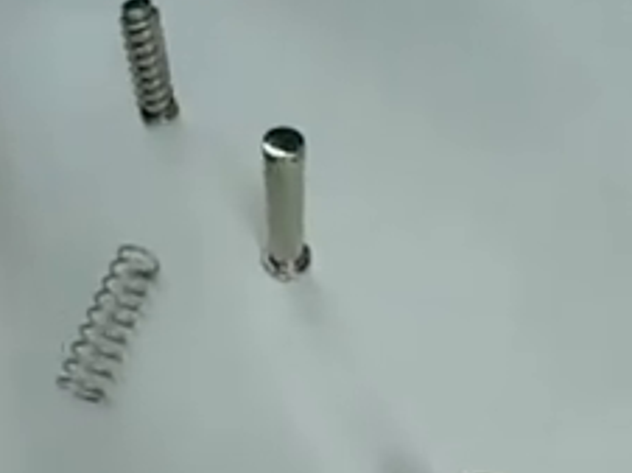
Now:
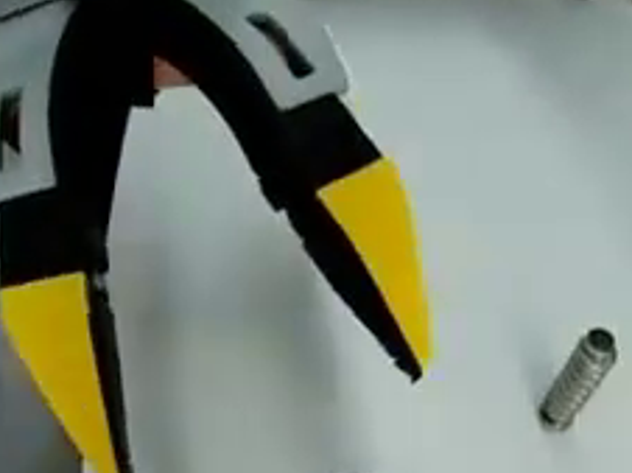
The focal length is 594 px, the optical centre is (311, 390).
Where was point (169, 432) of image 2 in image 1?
out of view
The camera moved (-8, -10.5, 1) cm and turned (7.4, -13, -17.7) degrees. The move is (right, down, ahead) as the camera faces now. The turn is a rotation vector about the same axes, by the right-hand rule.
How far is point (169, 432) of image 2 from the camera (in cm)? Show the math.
In image 1: out of view, so can't triangulate
Depth by eye ~ 24.5 cm
